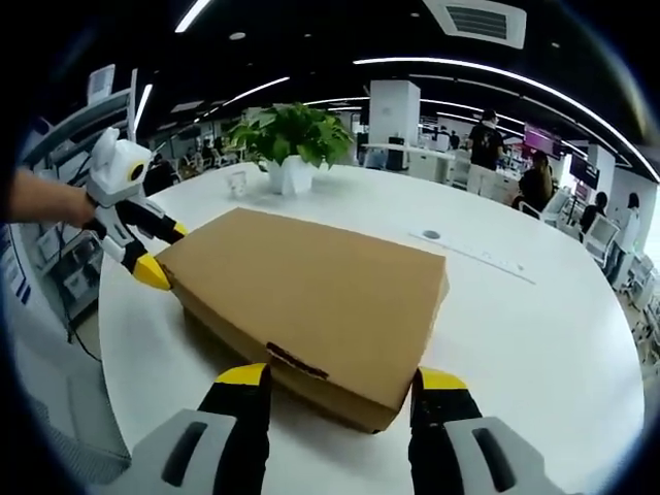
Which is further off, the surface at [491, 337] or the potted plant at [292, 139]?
potted plant at [292, 139]
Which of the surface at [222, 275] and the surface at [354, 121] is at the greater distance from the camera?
surface at [354, 121]
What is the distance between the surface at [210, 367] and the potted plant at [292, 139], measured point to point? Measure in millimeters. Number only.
567
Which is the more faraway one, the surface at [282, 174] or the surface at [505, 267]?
surface at [282, 174]
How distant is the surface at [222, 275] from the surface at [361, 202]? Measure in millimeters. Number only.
494
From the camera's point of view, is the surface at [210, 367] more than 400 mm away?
No
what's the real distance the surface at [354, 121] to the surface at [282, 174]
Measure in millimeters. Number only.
5996
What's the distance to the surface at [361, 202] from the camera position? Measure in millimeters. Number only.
589
